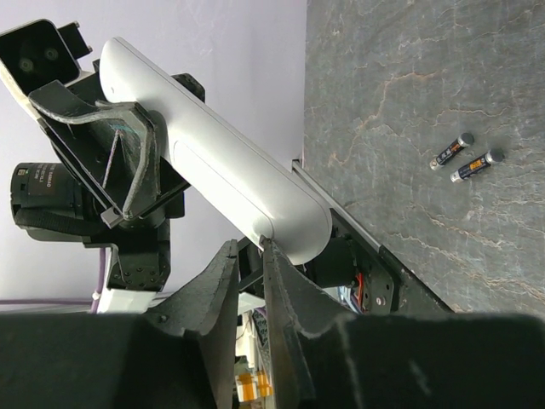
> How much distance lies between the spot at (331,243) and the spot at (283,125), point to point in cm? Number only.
31.3
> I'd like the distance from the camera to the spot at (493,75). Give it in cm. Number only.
25.2
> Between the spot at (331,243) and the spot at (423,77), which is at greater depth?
spot at (331,243)
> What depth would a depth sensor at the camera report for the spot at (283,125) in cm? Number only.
69.8
